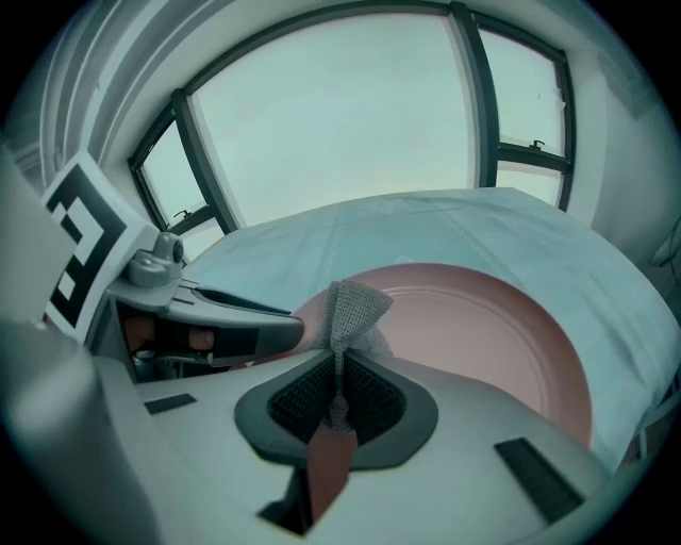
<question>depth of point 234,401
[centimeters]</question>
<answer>4.4 centimeters.</answer>
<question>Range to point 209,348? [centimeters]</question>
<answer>8.2 centimeters.</answer>
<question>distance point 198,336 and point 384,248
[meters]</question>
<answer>0.266 meters.</answer>
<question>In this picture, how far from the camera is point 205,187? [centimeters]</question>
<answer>83.0 centimeters.</answer>
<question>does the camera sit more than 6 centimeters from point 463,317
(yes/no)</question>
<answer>Yes.</answer>
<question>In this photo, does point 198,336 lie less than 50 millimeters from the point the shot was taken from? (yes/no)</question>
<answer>No.</answer>
